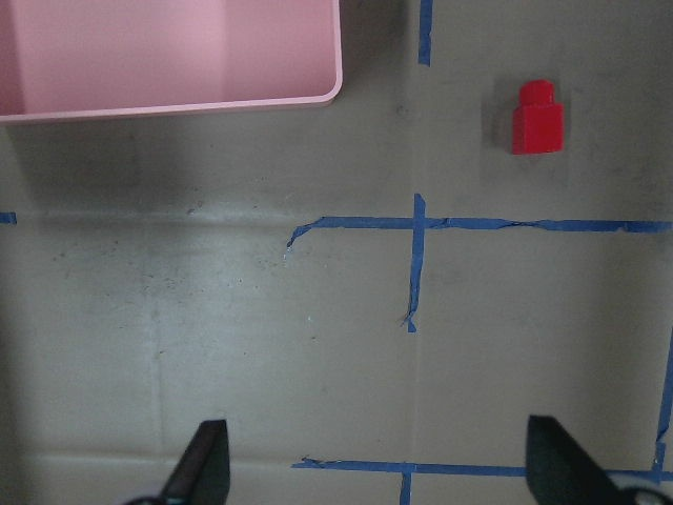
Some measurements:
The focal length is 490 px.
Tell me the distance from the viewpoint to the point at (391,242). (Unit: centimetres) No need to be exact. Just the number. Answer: 43
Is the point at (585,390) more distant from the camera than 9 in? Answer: yes
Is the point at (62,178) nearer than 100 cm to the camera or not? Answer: yes
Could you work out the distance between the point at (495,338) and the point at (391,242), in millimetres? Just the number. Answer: 131
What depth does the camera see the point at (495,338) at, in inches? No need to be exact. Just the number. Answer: 18
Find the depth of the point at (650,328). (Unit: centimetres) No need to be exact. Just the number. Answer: 44
